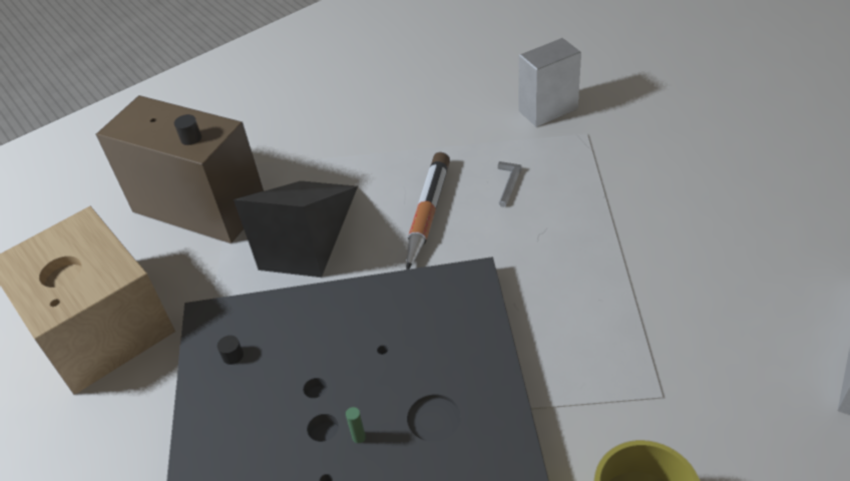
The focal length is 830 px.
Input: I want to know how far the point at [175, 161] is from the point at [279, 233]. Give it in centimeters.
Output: Roughly 8.7 centimetres.
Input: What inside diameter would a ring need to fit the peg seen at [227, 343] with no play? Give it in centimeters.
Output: Roughly 1.3 centimetres.
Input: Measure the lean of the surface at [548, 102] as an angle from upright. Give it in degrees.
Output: Roughly 0°.
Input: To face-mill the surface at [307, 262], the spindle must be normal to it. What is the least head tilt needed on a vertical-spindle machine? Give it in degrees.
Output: Roughly 90°.
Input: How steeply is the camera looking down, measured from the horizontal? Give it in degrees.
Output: Roughly 46°.
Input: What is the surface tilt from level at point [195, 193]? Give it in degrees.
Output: Roughly 90°.
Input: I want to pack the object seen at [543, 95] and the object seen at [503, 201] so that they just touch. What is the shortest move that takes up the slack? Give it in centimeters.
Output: Roughly 5.2 centimetres.
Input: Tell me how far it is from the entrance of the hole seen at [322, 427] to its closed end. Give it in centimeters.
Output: Roughly 1.0 centimetres.
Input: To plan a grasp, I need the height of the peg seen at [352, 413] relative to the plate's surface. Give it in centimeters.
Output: Roughly 2.5 centimetres.
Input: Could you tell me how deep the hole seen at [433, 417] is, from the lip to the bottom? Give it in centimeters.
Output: Roughly 0.4 centimetres.
